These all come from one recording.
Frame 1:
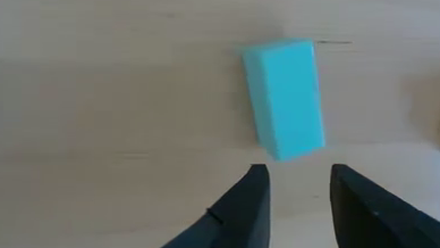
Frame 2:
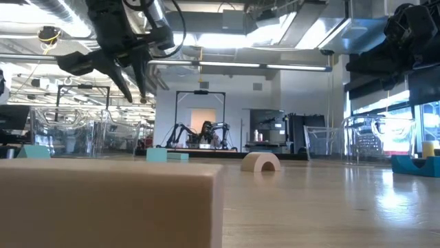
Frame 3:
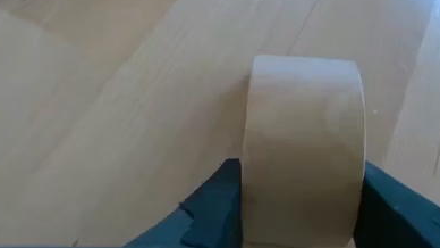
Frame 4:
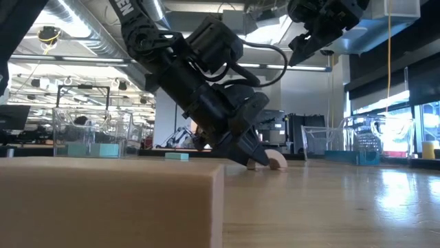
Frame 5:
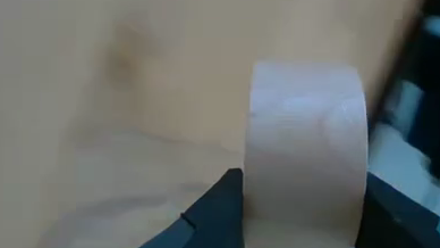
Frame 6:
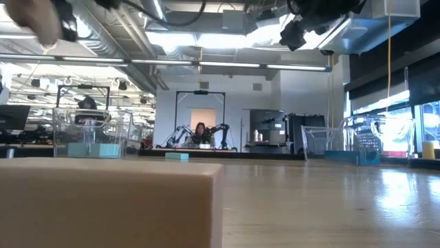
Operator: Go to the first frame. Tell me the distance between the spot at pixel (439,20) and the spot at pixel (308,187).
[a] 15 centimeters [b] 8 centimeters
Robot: [a]
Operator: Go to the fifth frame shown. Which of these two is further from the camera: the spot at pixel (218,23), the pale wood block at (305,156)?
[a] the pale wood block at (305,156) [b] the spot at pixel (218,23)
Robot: [b]
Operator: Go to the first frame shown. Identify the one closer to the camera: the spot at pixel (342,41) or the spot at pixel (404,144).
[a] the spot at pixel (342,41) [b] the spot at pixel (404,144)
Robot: [a]
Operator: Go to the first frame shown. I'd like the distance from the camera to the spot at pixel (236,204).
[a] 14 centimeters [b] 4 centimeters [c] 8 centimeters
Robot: [c]
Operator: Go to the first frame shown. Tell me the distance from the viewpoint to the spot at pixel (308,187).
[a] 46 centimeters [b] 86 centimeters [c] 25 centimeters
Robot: [c]
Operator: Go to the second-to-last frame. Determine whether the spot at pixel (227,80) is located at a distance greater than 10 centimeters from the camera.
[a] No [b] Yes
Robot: [b]
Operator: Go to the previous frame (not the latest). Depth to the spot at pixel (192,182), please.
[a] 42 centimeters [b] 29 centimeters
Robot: [b]
